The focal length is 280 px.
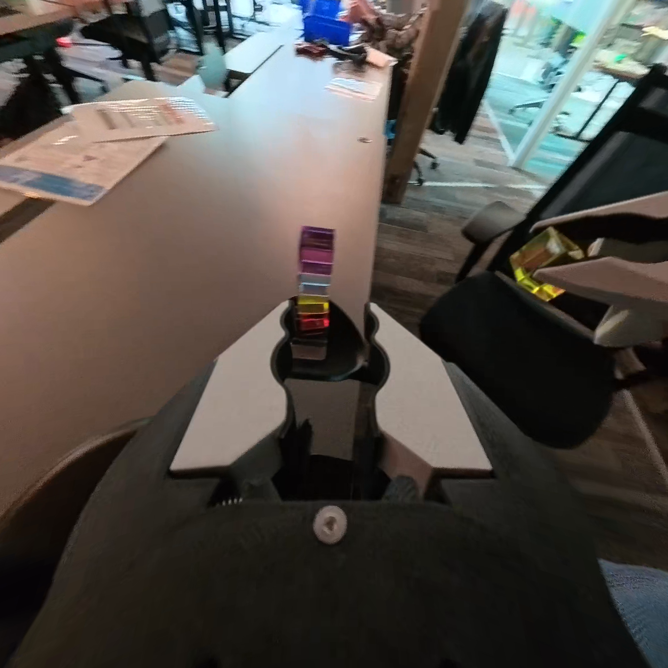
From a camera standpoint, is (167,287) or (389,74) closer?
(167,287)

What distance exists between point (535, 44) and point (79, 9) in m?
4.564

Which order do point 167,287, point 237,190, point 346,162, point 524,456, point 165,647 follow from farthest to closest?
1. point 346,162
2. point 237,190
3. point 167,287
4. point 524,456
5. point 165,647

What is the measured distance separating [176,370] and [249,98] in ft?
3.706

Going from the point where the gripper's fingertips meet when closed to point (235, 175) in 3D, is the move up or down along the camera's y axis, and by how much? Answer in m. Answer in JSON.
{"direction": "up", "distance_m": 0.330}

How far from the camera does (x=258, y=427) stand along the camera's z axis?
7.2 centimetres

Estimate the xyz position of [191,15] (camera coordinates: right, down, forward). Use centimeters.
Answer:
(-162.4, -362.8, 319.5)

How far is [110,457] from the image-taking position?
26.5 cm

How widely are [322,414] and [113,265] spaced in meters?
0.391

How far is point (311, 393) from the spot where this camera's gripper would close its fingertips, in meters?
0.228

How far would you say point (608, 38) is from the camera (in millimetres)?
2108

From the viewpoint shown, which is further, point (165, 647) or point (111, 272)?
point (111, 272)

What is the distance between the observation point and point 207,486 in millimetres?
59

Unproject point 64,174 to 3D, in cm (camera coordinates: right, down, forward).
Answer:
(-51.4, -30.5, 53.5)

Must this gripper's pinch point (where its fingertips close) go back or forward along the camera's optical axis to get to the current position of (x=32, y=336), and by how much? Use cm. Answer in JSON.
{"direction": "forward", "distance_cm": 19.8}

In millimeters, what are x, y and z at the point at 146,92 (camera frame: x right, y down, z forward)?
(-522, -675, 782)

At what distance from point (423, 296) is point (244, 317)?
4.669 feet

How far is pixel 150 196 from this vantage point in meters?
0.534

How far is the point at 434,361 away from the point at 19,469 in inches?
15.96

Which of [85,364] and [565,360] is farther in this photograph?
[565,360]

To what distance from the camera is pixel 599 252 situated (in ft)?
0.531

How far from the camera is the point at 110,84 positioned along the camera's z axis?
2.615 meters

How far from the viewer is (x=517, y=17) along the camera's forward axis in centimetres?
343.0

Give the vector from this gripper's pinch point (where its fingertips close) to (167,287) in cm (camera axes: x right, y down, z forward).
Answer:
(-25.0, -5.4, 26.8)

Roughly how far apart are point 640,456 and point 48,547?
199.0cm

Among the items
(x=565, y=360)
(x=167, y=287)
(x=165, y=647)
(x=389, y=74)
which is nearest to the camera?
(x=165, y=647)

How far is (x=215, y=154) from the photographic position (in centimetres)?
64.9
